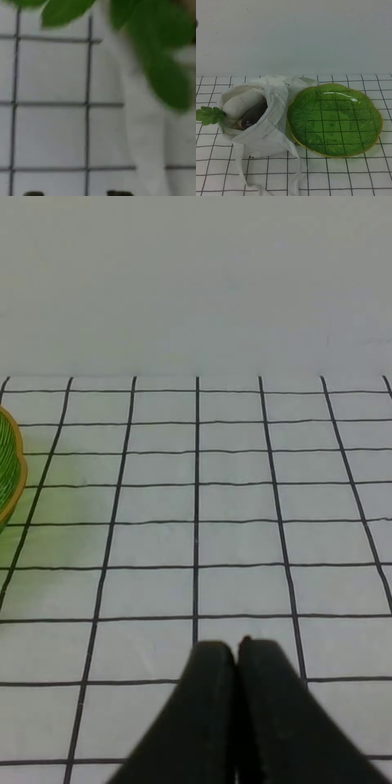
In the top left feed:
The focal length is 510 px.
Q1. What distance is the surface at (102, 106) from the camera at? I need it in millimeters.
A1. approximately 323 mm

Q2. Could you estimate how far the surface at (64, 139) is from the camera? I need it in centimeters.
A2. approximately 31.6 cm

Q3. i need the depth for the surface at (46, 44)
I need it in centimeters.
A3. approximately 31.5 cm

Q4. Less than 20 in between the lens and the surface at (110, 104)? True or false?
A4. true

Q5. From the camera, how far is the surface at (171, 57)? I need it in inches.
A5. approximately 9.7 in

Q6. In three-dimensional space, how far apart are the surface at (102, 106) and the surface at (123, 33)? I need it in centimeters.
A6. approximately 7.1 cm

